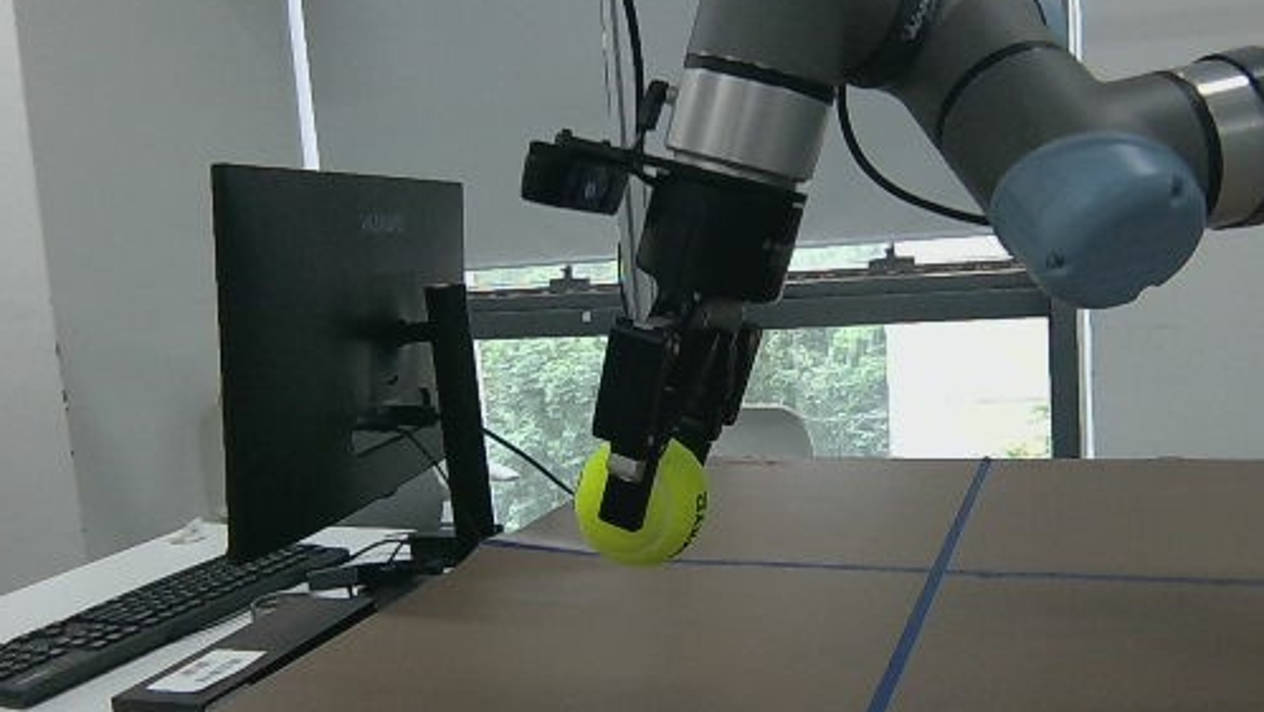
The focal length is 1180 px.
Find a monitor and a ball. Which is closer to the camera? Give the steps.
Monitor: at (345, 343), depth ≈ 108.0 cm
Ball: at (677, 502), depth ≈ 58.7 cm
Depths: 58.7 < 108.0
Closer: ball
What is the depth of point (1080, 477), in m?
1.15
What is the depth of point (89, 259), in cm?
212.0
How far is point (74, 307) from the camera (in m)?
2.08
